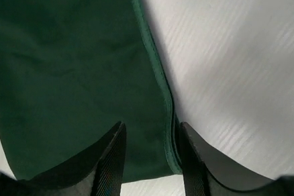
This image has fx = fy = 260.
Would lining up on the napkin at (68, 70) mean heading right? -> no
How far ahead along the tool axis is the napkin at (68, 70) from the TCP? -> 9.1 cm
